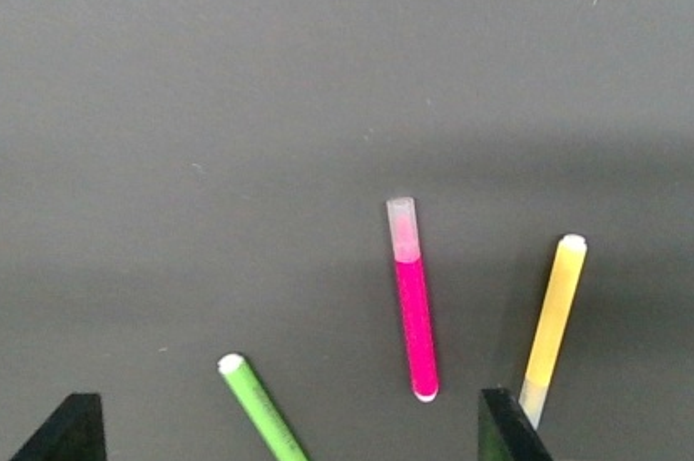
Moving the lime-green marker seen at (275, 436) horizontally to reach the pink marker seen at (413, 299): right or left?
right
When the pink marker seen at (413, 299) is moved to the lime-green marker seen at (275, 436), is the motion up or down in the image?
down
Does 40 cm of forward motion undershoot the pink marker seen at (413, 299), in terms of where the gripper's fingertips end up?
no
